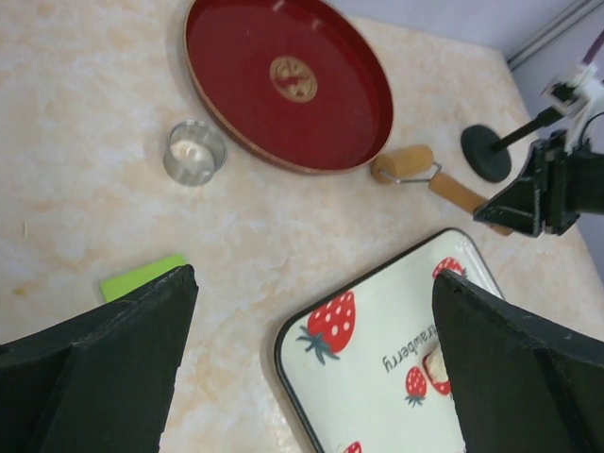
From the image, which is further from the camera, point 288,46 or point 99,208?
point 288,46

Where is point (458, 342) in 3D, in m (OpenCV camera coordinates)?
(0.047, 0.034, 0.120)

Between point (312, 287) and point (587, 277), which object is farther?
point (587, 277)

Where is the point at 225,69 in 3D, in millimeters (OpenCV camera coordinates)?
(-94, -193, 501)

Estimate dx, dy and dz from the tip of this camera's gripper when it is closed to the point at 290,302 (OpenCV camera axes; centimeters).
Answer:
(-1.5, 6.2, 28.9)

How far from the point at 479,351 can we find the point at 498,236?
604 mm

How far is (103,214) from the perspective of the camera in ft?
1.252

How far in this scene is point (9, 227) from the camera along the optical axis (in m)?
0.343

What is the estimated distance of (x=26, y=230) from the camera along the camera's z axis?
349 millimetres

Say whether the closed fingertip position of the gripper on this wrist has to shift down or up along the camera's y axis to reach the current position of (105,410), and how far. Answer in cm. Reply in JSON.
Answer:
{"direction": "down", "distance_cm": 2.0}

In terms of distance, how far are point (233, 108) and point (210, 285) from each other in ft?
0.705

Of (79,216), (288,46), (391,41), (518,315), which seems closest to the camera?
(518,315)

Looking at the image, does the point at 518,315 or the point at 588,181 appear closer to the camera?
the point at 518,315

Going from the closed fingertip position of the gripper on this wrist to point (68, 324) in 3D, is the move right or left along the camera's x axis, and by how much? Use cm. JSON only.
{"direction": "left", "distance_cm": 5.5}

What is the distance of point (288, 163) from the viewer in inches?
18.39

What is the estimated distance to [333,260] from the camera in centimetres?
48.2

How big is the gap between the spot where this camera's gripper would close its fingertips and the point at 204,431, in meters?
0.278

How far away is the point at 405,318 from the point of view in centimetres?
49.8

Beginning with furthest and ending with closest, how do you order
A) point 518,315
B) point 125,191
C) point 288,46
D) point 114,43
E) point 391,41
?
point 391,41, point 288,46, point 114,43, point 125,191, point 518,315

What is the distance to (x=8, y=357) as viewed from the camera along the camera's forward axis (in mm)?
68

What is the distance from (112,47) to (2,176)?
0.606 feet

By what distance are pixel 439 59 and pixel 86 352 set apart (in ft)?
2.606

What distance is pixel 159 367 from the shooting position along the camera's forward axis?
4.57 inches

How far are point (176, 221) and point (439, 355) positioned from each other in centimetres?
33.4

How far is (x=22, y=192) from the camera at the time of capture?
0.357 metres

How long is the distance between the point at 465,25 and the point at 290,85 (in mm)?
444

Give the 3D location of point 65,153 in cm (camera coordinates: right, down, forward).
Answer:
(-22.2, -6.9, 38.5)
